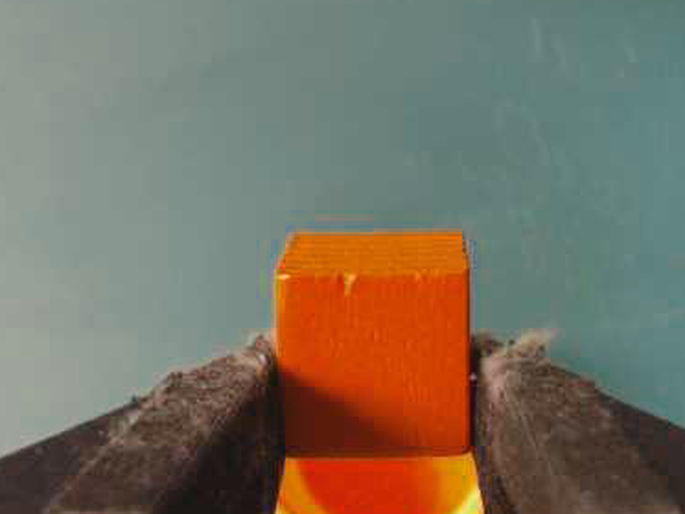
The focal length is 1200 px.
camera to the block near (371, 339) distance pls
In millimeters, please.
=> 148 mm
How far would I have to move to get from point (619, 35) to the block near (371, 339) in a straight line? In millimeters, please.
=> 224 mm
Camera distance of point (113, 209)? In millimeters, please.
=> 346 mm
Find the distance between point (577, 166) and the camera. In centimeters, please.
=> 33.7 cm
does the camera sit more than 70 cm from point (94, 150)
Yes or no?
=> No
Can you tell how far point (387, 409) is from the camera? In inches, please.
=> 5.9 in
